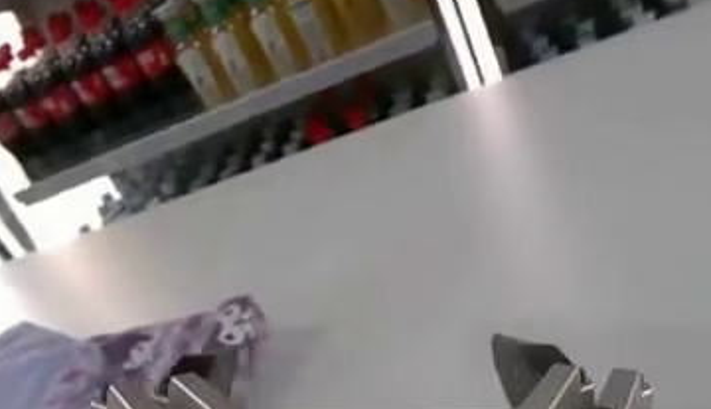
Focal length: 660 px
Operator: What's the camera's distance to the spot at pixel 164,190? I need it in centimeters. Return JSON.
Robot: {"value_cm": 131.5}
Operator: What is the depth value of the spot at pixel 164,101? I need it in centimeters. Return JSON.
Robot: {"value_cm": 118.0}
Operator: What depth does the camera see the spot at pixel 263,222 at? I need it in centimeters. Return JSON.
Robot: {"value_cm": 50.6}
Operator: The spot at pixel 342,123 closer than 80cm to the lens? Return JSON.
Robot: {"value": false}
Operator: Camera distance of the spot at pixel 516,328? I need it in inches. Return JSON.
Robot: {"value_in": 11.6}
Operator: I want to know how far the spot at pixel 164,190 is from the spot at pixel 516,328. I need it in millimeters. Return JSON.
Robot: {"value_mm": 1120}
